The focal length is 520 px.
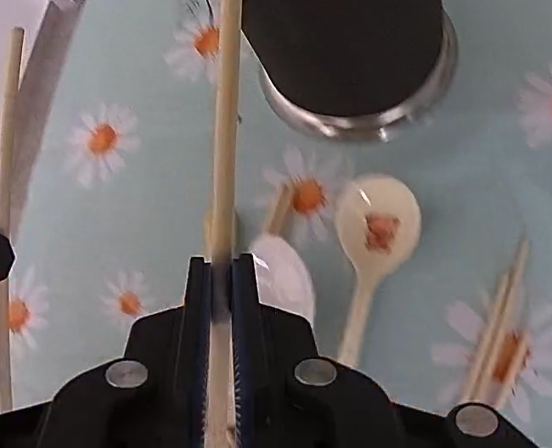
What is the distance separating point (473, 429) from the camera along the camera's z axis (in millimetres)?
73

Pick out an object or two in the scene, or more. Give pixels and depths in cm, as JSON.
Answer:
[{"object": "printed bowl", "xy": [380, 221], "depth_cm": 25.9}, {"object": "white spoon", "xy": [290, 270], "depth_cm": 24.3}]

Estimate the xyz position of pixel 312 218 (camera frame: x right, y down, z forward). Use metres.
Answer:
(0.019, -0.003, 0.275)

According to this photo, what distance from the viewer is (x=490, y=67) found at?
0.267m

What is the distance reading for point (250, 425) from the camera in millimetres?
77

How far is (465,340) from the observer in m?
0.233

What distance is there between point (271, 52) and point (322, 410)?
18.9 cm

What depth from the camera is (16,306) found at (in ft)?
1.034

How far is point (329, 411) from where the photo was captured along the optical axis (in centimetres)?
7.7

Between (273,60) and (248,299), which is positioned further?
(273,60)

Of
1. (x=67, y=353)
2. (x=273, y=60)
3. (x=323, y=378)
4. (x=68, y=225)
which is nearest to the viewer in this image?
(x=323, y=378)

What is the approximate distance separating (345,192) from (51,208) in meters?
0.196

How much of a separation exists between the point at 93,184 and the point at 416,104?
206 millimetres

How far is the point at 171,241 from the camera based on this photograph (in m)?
0.295

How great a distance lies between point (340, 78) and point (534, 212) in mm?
118

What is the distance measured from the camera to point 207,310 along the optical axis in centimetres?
10.3

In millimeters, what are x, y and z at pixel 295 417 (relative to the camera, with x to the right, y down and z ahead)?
(4, 31, 80)

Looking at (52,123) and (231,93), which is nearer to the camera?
(231,93)
